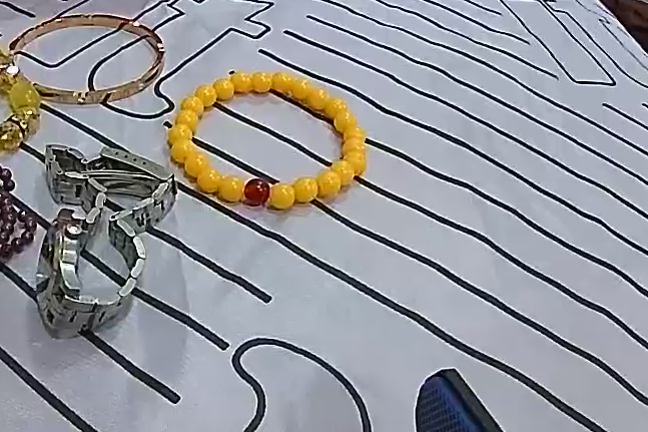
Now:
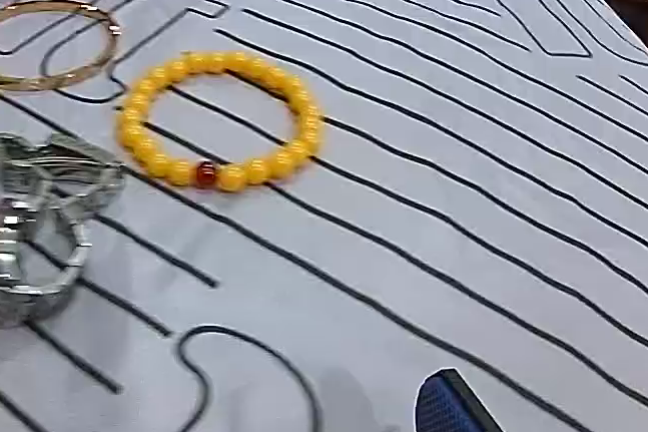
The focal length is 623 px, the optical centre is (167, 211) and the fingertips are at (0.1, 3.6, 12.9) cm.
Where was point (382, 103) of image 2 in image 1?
[421, 126]
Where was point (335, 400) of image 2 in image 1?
[383, 410]
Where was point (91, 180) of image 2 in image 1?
[145, 194]
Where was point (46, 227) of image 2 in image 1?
[100, 238]
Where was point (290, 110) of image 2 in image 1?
[334, 131]
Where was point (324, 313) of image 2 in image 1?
[372, 327]
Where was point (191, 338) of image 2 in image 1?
[247, 350]
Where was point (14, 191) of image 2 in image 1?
[68, 203]
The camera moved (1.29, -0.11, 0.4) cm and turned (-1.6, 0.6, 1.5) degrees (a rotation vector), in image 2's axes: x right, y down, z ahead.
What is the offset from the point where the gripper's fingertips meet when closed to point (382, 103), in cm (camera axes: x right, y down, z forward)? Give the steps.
In image 1: (421, 126)
Lens distortion: too large to triangulate
Depth by eye ≈ 20.0 cm
Right of the camera ≈ 7.3 cm
Down from the camera ≈ -3.7 cm
From the fingertips = (right, down, depth) - fingertips = (7.3, -3.7, 20.0) - (0.1, 3.6, 12.9) = (7.2, -7.3, 7.1) cm
Would the fingertips close on that exact spot? no
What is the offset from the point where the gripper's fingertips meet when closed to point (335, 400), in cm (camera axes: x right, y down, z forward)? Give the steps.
In image 1: (383, 410)
Lens distortion: too large to triangulate
Depth by eye ≈ 13.4 cm
Right of the camera ≈ 3.8 cm
Down from the camera ≈ 4.3 cm
From the fingertips = (right, down, depth) - fingertips = (3.8, 4.3, 13.4) - (0.1, 3.6, 12.9) = (3.7, 0.7, 0.5) cm
Would the fingertips close on that exact spot? maybe
